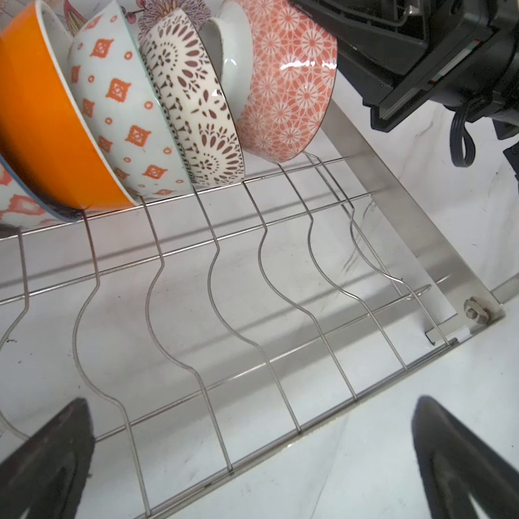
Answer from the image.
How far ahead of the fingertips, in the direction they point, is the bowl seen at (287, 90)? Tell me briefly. 13.7 cm forward.
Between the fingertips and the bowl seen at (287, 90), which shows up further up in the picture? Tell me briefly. The bowl seen at (287, 90) is further up in the picture.
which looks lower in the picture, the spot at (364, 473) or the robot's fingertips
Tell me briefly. In the picture, the spot at (364, 473) appears lower than the robot's fingertips.
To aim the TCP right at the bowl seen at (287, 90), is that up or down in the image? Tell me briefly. Up, as the camera sees it.
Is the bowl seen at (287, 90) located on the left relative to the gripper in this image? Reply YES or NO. NO.
